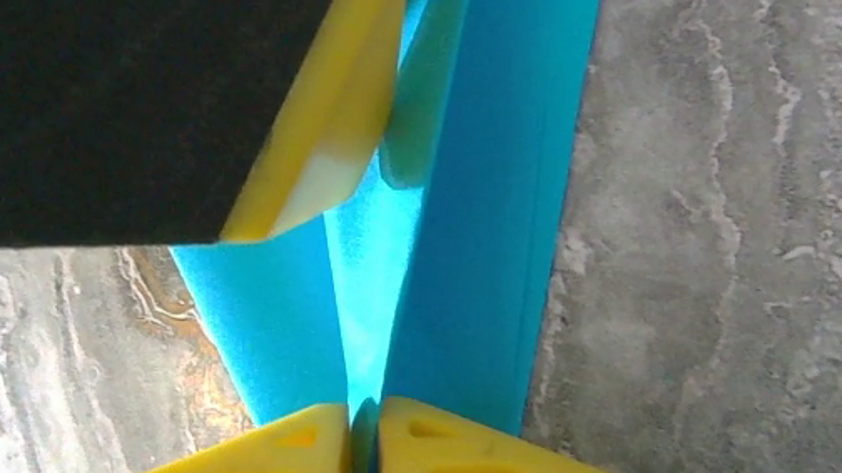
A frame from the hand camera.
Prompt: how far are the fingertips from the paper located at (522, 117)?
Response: That's about 5 centimeters.

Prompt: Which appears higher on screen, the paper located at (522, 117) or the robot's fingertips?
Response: The paper located at (522, 117) is higher in the image.

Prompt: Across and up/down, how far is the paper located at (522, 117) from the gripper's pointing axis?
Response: It's 2 centimeters right and 4 centimeters up.

